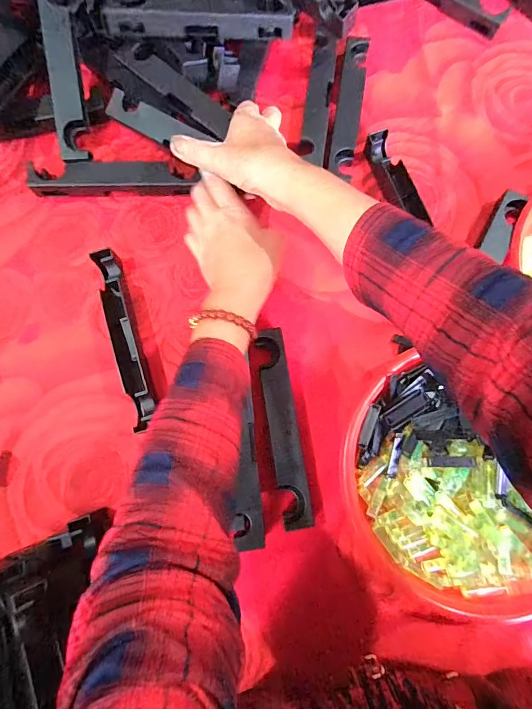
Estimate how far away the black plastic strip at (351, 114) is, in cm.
46.1
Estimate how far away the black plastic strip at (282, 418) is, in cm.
39.1
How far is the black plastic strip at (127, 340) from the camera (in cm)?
40.6
